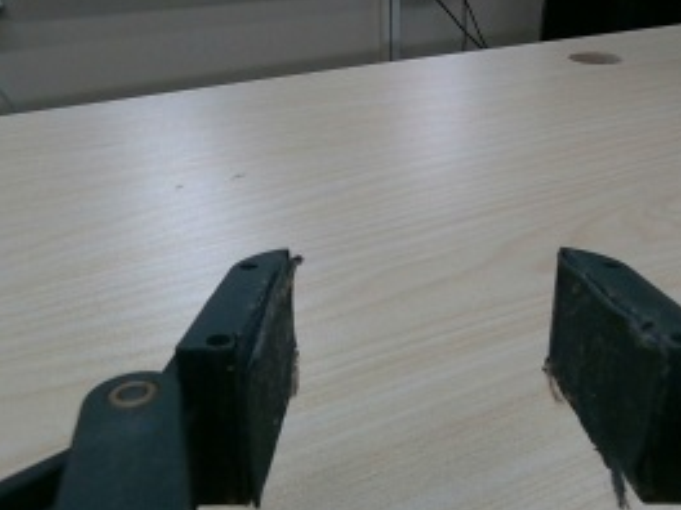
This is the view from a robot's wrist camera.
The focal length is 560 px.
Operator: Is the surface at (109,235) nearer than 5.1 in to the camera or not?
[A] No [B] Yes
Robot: A
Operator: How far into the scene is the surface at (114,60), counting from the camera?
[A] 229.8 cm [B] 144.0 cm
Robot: B
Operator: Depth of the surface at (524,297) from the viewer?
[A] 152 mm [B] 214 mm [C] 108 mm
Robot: B
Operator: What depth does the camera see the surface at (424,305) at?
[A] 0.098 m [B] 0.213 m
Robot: B
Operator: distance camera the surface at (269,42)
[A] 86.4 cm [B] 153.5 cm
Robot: B
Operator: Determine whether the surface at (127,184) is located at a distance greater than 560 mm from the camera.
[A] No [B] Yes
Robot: A
